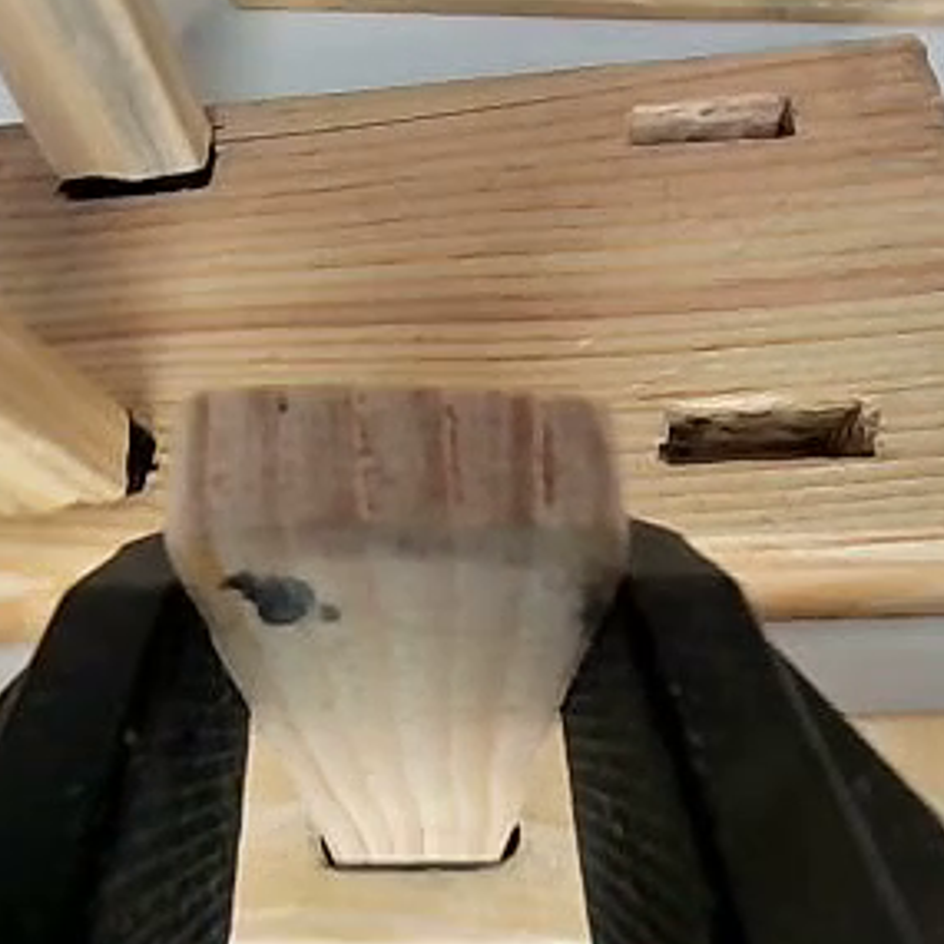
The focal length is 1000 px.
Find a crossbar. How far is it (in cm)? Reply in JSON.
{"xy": [405, 571], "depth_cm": 7.1}
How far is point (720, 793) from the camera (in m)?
0.06
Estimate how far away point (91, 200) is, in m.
0.22
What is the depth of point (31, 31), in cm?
19.9
